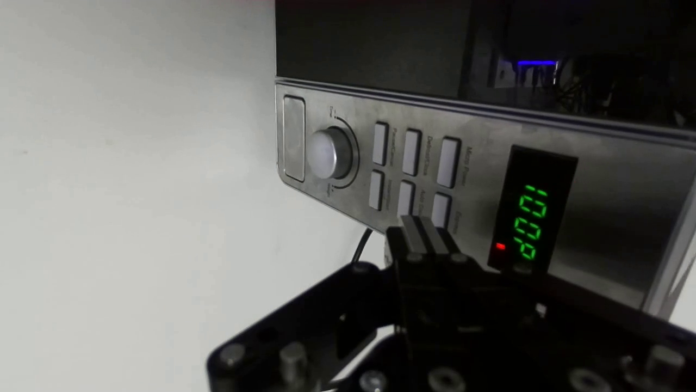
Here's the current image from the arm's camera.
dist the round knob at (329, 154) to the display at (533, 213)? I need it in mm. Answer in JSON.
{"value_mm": 116}
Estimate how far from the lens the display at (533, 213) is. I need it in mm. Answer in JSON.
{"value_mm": 148}
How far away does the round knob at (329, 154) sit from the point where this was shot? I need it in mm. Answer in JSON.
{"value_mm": 222}
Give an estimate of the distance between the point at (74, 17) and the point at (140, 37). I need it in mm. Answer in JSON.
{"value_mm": 32}
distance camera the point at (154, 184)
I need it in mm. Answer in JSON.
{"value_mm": 253}
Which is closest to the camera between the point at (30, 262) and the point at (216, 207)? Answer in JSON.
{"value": "point at (30, 262)"}
